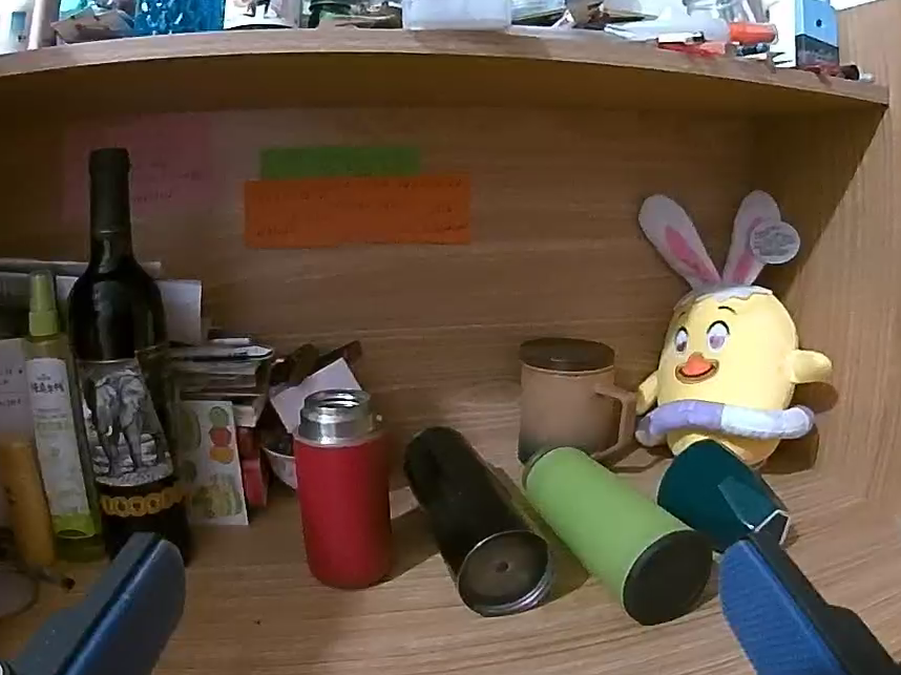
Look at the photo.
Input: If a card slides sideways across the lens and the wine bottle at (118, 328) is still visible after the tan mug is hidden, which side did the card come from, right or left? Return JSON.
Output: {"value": "right"}
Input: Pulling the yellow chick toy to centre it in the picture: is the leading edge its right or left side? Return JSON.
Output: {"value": "left"}
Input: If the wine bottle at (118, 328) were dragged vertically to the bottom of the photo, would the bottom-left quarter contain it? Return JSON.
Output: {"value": "yes"}
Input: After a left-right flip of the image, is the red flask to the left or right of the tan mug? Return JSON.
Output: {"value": "right"}
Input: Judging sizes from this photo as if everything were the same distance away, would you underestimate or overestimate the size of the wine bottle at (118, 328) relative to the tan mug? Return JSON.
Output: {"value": "overestimate"}
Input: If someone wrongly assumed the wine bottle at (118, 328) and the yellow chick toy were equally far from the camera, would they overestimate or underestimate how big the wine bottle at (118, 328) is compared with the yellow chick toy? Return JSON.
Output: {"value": "overestimate"}
